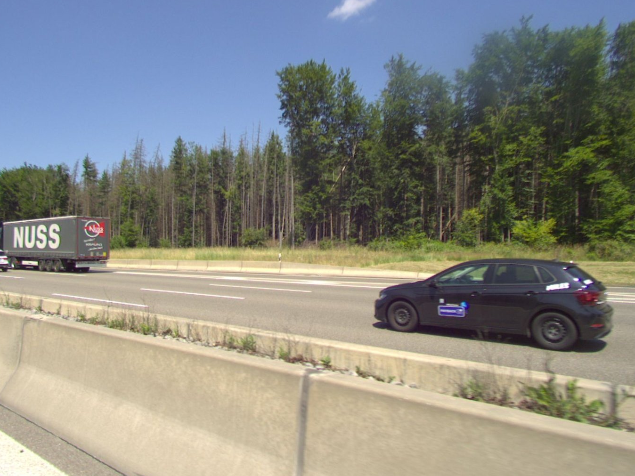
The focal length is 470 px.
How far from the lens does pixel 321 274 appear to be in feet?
103

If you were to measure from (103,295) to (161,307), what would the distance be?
505cm

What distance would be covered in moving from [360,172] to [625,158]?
108ft

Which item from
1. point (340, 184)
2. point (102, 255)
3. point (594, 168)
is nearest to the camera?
point (102, 255)

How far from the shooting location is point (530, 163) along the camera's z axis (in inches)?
2334

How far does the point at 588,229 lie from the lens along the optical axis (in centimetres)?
5220

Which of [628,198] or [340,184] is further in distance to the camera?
[340,184]

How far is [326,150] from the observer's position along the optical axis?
65.6m

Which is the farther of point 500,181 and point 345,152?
point 345,152

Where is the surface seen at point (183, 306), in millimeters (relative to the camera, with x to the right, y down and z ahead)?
(-3885, 1919, 13217)

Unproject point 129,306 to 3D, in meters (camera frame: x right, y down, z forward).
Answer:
(-5.39, 1.91, 12.95)

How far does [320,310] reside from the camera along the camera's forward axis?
12.9m

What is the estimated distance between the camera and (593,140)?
4903cm

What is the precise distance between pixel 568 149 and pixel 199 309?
48.0m

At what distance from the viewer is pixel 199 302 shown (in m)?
14.3

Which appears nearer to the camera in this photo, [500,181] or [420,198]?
[500,181]

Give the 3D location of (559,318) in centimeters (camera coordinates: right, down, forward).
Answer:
(372, 123, 777)

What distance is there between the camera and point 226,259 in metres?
42.4

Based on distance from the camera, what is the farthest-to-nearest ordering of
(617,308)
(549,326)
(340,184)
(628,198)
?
(340,184) → (628,198) → (549,326) → (617,308)

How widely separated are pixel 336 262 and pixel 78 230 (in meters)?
18.8

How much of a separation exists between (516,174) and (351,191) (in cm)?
2221

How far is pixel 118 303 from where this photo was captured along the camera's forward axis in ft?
44.8

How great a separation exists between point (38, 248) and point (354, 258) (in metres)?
24.7
